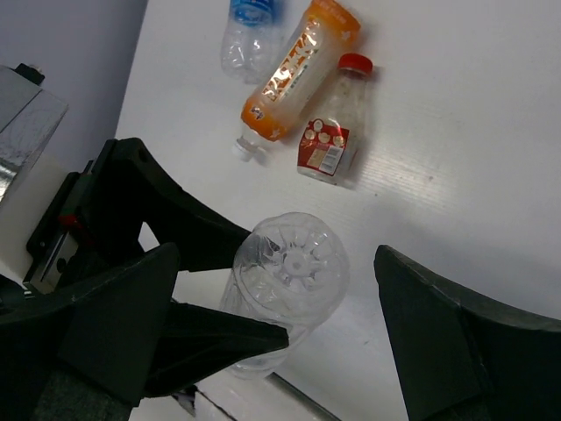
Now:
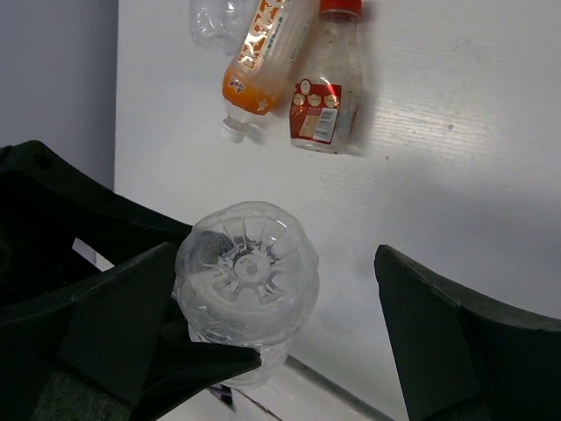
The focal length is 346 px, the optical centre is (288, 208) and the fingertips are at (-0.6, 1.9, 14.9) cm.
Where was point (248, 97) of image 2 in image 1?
[265, 125]
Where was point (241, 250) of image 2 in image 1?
[290, 249]
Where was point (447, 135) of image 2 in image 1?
[427, 184]
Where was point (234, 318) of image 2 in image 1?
[288, 297]
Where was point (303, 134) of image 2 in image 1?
[310, 164]
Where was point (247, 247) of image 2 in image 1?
[294, 248]
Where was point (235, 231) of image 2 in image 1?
[287, 234]
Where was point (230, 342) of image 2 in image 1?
[276, 318]
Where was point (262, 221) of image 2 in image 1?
[307, 229]
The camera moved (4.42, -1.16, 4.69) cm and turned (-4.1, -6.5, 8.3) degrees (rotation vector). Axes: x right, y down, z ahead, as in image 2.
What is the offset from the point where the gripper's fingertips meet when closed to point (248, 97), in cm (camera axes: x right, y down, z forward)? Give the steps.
In image 1: (265, 125)
Lens distortion: small
Without the rotation = (265, 125) rotated by (4.1, 6.5, -8.3) degrees = (290, 100)
Shift in x = 290 - 248 = 42 px
Pixels from centre = 290 - 288 = 2 px
Depth = (focal length · move right - pixels from centre · move ahead) / shift = (346 · 4.42 - 2 · 4.69) / 42 = (1529.32 - 9.38) / 42 = 1519.94 / 42 = 36.2 cm
Right of the camera = (x - centre x) · depth / focal length = (248 - 288) · 36.2 / 346 = -4.2 cm
Down from the camera = (y - centre y) · depth / focal length = (97 - 208) · 36.2 / 346 = -11.6 cm
From the fingertips = (right, down, depth) - fingertips = (-4.2, -11.6, 36.2) - (-0.6, 1.9, 14.9) = (-3.6, -13.5, 21.3) cm
If I closed now, would that point be between the fingertips? no
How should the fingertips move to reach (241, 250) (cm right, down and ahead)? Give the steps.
In image 1: (290, 249)
Lens distortion: small
Without the rotation = (290, 249) rotated by (4.1, 6.5, -8.3) degrees = (333, 221)
Shift in x = 333 - 241 = 92 px
Pixels from centre = 333 - 288 = 45 px
Depth = (focal length · move right - pixels from centre · move ahead) / shift = (346 · 4.42 - 45 · 4.69) / 92 = (1529.32 - 211.05) / 92 = 1318.27 / 92 = 14.3 cm
Right of the camera = (x - centre x) · depth / focal length = (241 - 288) · 14.3 / 346 = -1.9 cm
Down from the camera = (y - centre y) · depth / focal length = (250 - 208) · 14.3 / 346 = 1.7 cm
From the fingertips = (right, down, depth) - fingertips = (-1.9, 1.7, 14.3) - (-0.6, 1.9, 14.9) = (-1.3, -0.2, -0.6) cm
If I closed now, would that point be between the fingertips? yes
